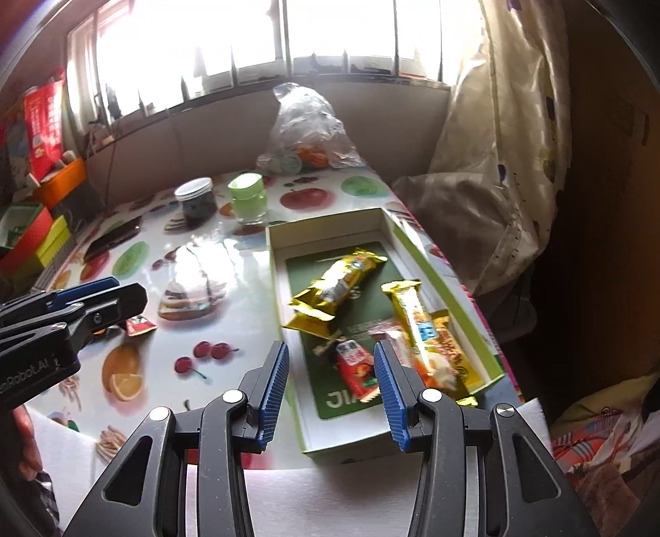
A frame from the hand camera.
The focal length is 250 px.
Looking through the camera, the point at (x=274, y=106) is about 50.9 cm away.
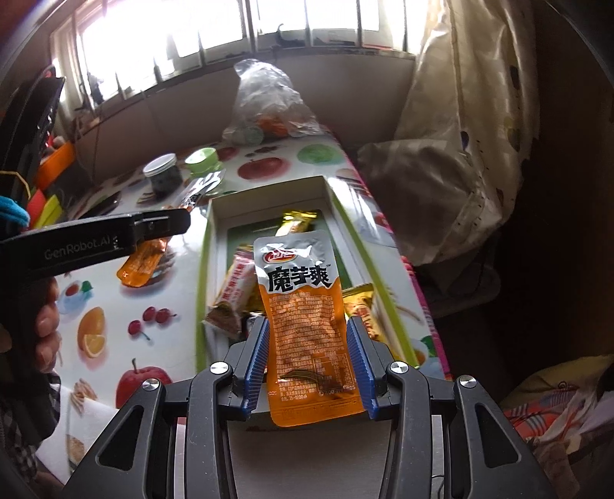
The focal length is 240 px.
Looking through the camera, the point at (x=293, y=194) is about 29.3 cm away.
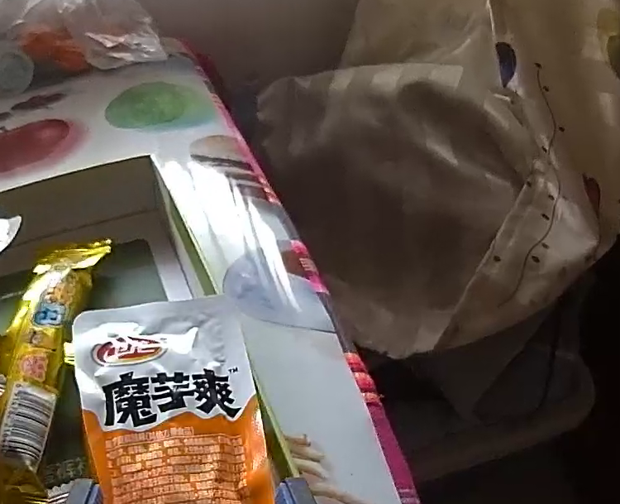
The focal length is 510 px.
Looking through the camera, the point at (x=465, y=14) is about 54.7 cm away.
